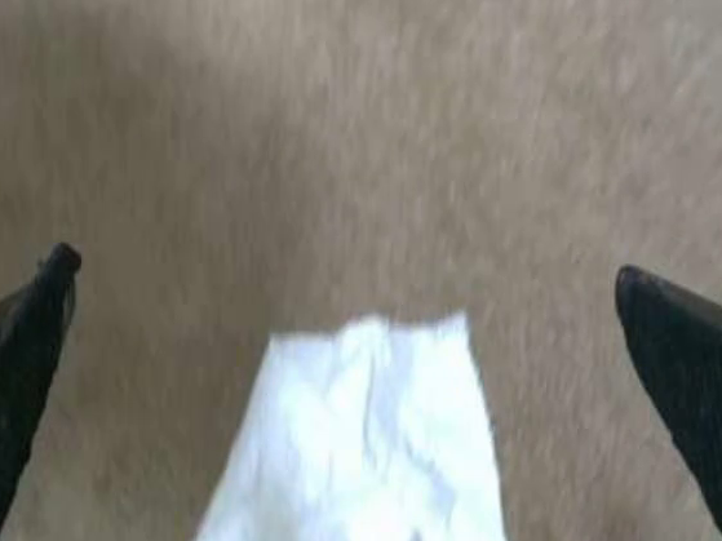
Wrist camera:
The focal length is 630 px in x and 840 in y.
camera range to the surface at 557,477 (cm) = 19
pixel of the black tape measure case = No black tape measure case in view.
